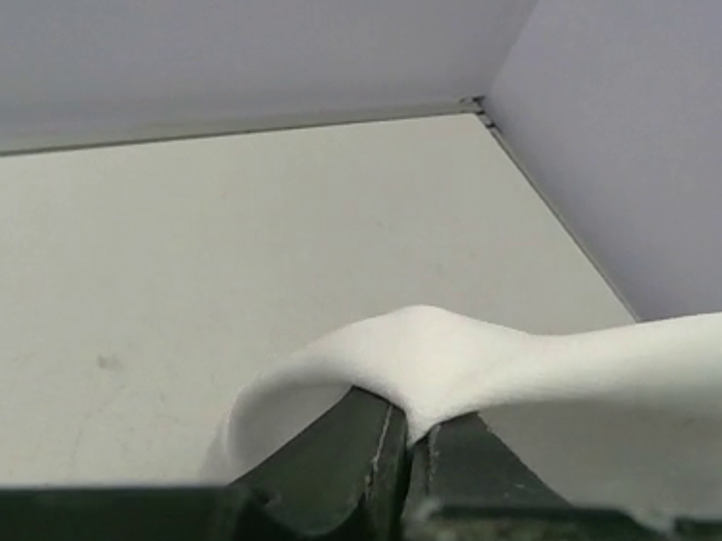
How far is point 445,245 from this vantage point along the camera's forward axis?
0.910m

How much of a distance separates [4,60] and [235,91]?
0.249 meters

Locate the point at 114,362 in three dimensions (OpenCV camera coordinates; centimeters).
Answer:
(-21.1, 8.0, 68.1)

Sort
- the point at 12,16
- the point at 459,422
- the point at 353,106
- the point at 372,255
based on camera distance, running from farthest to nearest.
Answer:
1. the point at 353,106
2. the point at 372,255
3. the point at 12,16
4. the point at 459,422

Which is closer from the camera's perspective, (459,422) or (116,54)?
(459,422)

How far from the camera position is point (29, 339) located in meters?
0.671

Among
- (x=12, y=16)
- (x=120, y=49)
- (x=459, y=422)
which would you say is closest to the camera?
(x=459, y=422)

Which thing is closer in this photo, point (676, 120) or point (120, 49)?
point (120, 49)

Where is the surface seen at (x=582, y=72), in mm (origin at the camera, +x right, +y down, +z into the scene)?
(304, -273, 1012)

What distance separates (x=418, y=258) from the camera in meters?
0.880

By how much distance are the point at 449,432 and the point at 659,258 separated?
37.56 inches

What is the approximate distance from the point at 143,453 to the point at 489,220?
520mm

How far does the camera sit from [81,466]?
0.617 metres

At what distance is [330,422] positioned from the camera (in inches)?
3.99

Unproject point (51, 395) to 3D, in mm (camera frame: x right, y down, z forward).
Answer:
(-251, 102, 646)

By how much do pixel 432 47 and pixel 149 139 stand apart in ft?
1.285

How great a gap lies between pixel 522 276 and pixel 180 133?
1.429 ft

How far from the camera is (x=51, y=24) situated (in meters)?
0.715

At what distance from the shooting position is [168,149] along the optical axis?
2.823ft

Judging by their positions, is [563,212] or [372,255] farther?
[563,212]

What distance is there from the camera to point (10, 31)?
705mm

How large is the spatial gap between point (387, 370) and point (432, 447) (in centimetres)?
3.3

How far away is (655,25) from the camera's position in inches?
35.46
